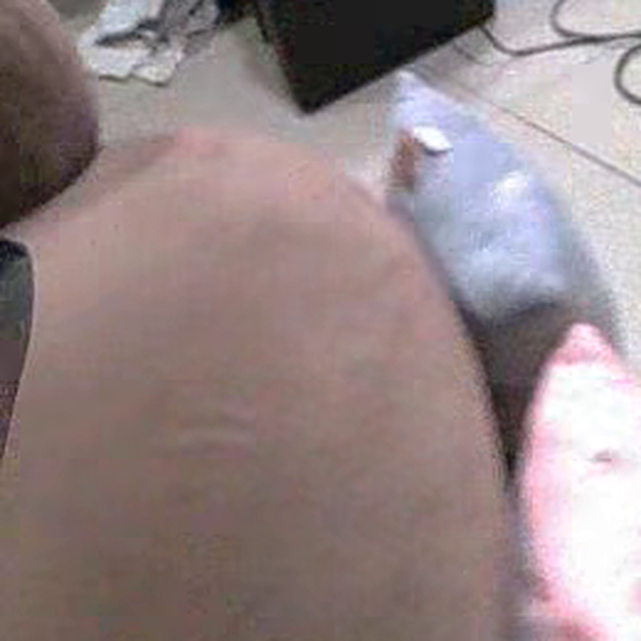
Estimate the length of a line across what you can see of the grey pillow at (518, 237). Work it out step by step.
True size ≈ 10.2 cm
Opposite edges: (441, 274), (569, 214)
Size in pixels = √((569 − 441)² + (274 − 214)²) = 141 px
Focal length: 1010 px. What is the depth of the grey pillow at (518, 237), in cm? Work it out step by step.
Depth = focal length × true size / size in pixels = 1010 × 10.2 / 141 = 73.1 cm
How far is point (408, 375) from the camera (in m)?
0.627
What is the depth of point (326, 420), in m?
0.594
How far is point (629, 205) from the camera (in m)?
1.219
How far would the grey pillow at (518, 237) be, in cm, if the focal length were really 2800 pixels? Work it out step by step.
Depth = focal length × true size / size in pixels = 2800 × 10.2 / 141 = 202.6 cm
